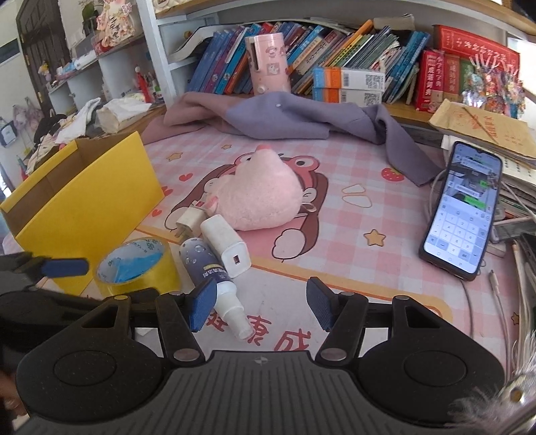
> If this picture were projected onto a screen, which side would the phone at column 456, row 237 be on for the audience in front: left or right? Return JSON.
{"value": "right"}
> To wedge a folded napkin into the gap between the phone and the pink plush pig, which side of the pink plush pig should it go against, from the camera's view: left or right? Return JSON.
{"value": "right"}
> With pixel x increasing to the right, is the yellow box at column 88, row 197's x-coordinate minus the image centre's x negative or positive? Return JSON.
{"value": "negative"}
> If a marble started at the yellow box at column 88, row 197 and rolled straight toward the right edge of the photo, would it cross the photo's centre line? Return JSON.
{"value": "yes"}
